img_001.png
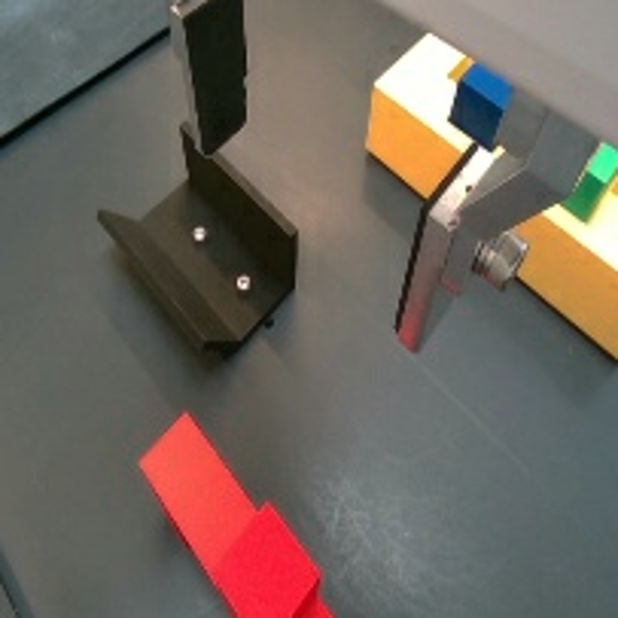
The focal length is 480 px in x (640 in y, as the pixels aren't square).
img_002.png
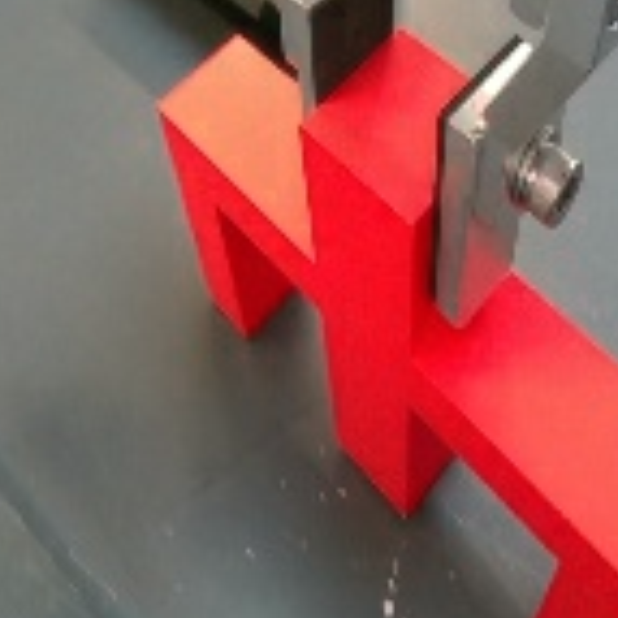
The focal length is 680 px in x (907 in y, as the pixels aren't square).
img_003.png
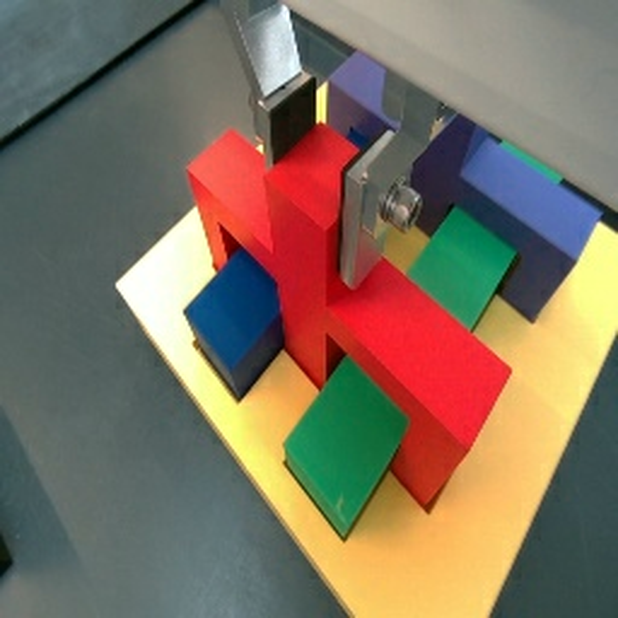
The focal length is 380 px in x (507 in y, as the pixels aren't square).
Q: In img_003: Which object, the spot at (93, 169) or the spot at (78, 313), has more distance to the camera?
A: the spot at (93, 169)
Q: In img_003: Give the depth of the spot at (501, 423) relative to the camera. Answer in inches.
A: ~7 in
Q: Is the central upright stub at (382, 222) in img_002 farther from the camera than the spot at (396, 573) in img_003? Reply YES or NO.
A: NO
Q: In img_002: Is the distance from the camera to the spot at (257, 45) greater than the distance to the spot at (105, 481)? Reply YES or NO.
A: YES
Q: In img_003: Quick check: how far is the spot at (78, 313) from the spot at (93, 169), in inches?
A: ~4 in
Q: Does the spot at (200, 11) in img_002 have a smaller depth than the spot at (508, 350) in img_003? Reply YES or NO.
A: NO
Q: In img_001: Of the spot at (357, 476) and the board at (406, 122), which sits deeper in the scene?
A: the board at (406, 122)
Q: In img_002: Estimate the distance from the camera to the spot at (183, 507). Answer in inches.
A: ~8 in
